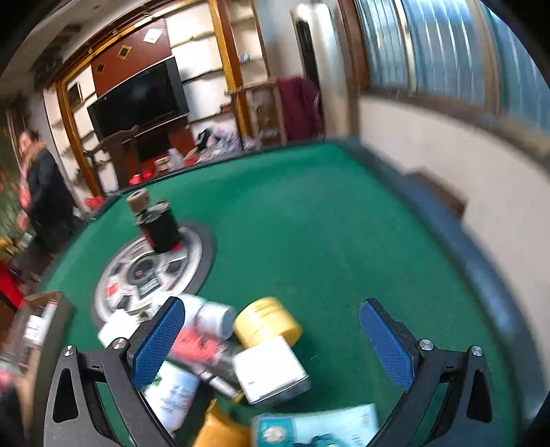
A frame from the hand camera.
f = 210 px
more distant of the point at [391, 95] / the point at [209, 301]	The point at [391, 95]
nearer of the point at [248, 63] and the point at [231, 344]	The point at [231, 344]
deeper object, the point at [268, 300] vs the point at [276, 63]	The point at [276, 63]
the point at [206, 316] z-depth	6 inches
